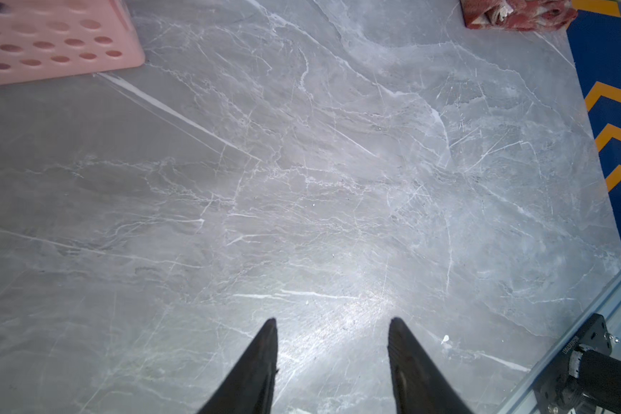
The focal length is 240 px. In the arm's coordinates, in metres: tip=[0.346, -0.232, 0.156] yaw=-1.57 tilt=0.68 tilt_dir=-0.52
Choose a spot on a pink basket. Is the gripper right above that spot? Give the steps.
Pink basket: at (68, 33)
Spot straight below the gripper: (276, 270)
Offset right in the image ≈ -0.133 m
Offset up in the image ≈ 0.147 m
Image right, in the arm's axes = (cos(yaw), sin(yaw)) = (cos(-1.57), sin(-1.57)) = (0.001, -1.000)
Image up, in the arm's axes = (-sin(yaw), cos(yaw)) = (1.000, 0.001)
Move = offset right * image right + offset up * image up = -0.133 * (0.001, -1.000) + 0.147 * (1.000, 0.001) = (0.147, 0.133) m
Target = tip + move = (0.346, -0.232) + (0.147, 0.133) = (0.493, -0.099) m
Distance to move = sqrt(0.147^2 + 0.133^2) = 0.198 m
Lined up (within 0.02 m)? 0.198 >= 0.02, so no
